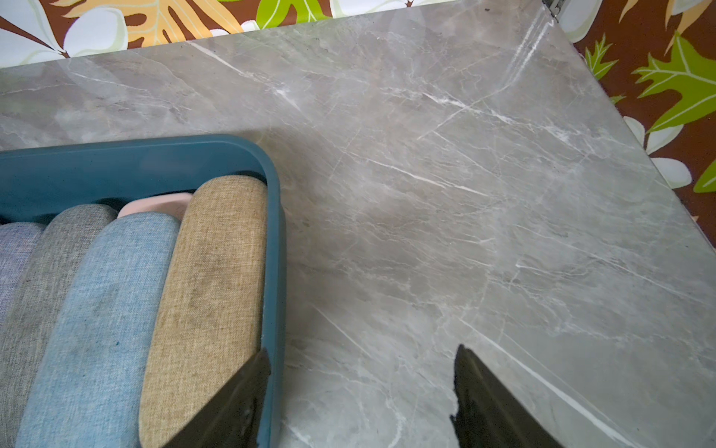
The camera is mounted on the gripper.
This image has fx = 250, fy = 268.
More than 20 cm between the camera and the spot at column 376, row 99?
yes
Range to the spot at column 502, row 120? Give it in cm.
I'd estimate 27.9 cm.
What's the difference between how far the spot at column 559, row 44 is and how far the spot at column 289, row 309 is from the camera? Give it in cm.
10.3 cm.
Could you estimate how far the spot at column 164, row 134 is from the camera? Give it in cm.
I'd estimate 28.6 cm.
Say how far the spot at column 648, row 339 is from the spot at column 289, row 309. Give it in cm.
Straight line: 28.9 cm.
